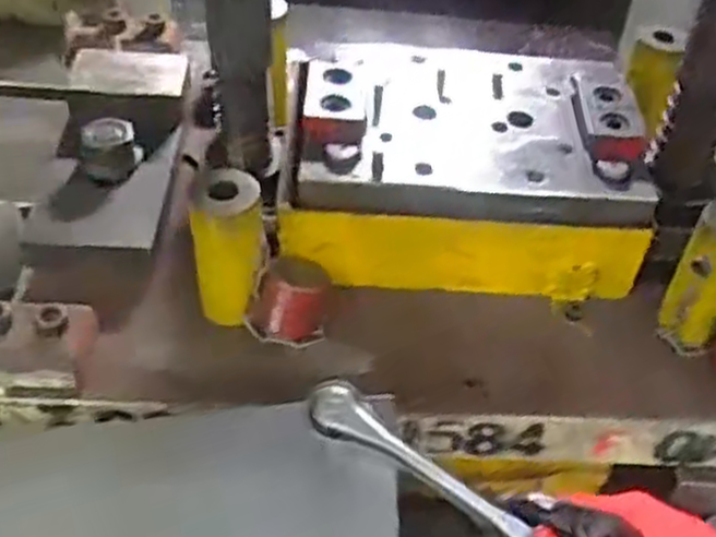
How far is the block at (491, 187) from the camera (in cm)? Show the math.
Opposite edges: (293, 165), (656, 190)
Physical span ~ 25.0 cm
Span in pixels = sqrt((656 - 293)**2 + (190 - 165)**2) = 364 px
Focal length ~ 870 px
Distance = focal length * physical span / span in pixels = 870 * 25.0 / 364 = 59.8 cm
